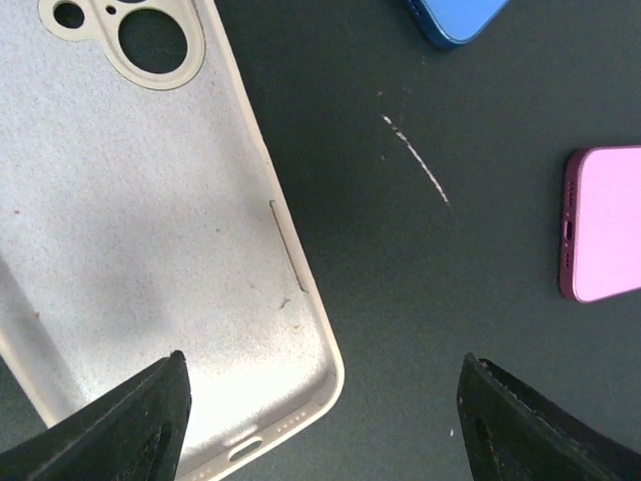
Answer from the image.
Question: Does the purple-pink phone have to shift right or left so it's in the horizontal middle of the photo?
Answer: left

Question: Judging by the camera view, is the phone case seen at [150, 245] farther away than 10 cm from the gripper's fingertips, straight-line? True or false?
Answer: false

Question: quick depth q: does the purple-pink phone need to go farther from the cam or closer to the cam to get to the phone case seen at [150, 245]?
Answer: closer

